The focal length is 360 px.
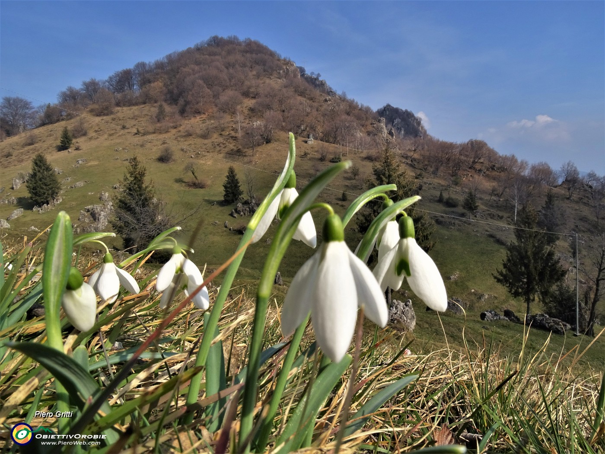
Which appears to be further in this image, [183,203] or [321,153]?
[321,153]

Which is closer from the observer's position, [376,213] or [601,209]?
[376,213]

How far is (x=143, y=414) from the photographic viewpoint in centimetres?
95

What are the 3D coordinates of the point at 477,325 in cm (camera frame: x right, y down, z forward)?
(724, 406, 1481)

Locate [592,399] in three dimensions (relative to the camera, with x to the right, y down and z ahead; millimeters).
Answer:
(1480, 878, 1827)

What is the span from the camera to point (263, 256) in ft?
77.4

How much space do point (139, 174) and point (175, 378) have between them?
26.0m

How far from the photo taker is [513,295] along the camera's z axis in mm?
21172

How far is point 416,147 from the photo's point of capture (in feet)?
202

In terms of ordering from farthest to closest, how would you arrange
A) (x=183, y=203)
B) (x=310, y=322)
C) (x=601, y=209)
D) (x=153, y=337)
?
(x=601, y=209) > (x=183, y=203) > (x=310, y=322) > (x=153, y=337)

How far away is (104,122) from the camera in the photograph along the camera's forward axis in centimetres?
6197

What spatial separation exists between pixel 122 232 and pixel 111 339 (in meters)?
20.2

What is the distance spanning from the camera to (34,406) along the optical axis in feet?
3.11

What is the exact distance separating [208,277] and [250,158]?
164ft

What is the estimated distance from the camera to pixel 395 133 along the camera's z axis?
79.1m

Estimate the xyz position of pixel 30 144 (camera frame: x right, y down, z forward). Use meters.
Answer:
(-41.65, -12.59, 54.78)

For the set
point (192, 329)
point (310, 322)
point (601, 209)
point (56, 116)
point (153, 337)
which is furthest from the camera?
point (56, 116)

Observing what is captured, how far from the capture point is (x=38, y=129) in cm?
6044

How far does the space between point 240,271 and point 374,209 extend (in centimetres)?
871

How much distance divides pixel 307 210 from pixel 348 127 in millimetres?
65099

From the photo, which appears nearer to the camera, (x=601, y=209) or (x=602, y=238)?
(x=602, y=238)

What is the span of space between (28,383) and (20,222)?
38582 millimetres

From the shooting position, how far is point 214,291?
16.4 ft
